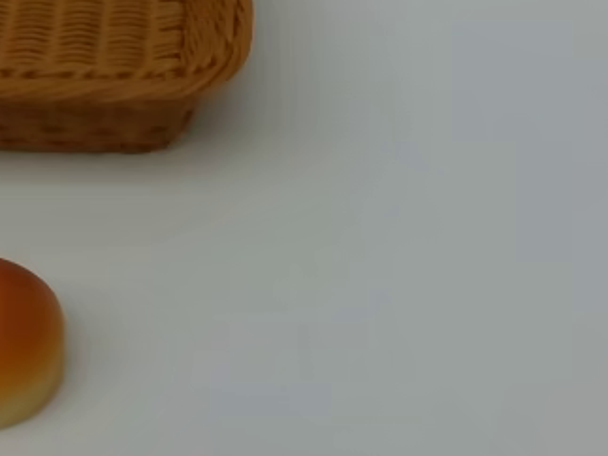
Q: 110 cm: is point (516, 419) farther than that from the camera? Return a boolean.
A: false
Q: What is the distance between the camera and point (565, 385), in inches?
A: approximately 18.2 in
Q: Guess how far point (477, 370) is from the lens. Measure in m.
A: approximately 0.464 m
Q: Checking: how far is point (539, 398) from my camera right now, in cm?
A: approximately 45.6 cm
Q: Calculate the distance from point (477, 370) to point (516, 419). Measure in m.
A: approximately 0.026 m
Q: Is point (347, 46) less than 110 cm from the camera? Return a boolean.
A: true
